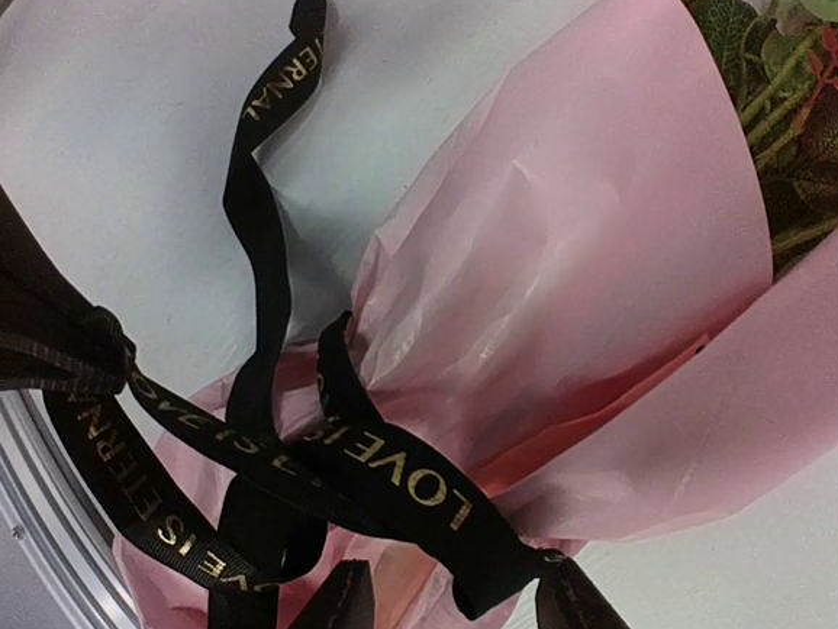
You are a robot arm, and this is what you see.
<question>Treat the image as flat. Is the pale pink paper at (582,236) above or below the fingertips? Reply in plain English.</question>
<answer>In the image, the pale pink paper at (582,236) is above the fingertips.</answer>
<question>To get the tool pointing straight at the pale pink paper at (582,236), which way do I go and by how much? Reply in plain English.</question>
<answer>0.031 m right and 0.054 m up to line up with the pale pink paper at (582,236).</answer>
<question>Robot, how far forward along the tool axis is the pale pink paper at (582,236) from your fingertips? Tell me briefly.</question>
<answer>Approximately 0.063 m.</answer>
